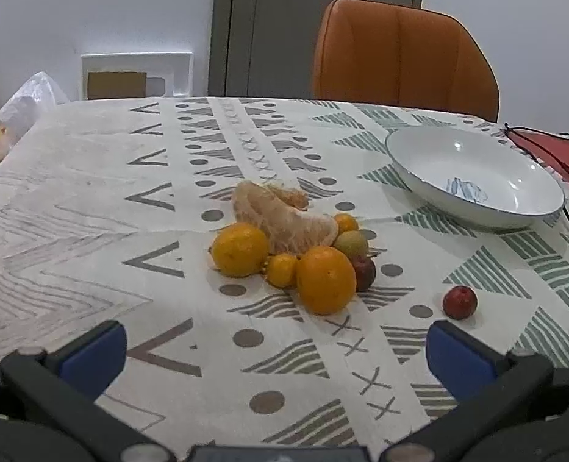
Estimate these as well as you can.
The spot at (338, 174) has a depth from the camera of 47.2 cm.
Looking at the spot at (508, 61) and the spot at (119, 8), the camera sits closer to the spot at (508, 61).
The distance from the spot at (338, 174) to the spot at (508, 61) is 117.5 cm.
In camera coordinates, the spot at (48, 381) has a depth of 7.7 cm.
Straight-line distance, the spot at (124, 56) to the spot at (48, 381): 180.9 cm.
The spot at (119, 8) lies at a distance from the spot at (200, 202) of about 154.8 cm.
